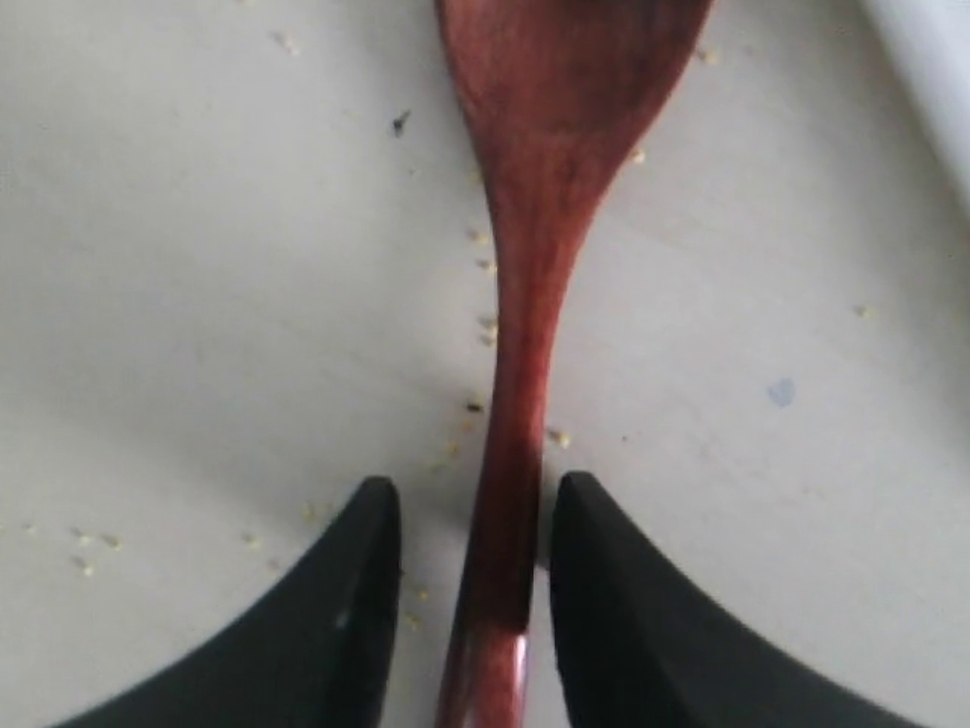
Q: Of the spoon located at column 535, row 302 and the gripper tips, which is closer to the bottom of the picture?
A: The gripper tips are closer to the bottom edge than the spoon located at column 535, row 302.
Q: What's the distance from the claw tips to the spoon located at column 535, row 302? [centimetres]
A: 4cm, roughly.
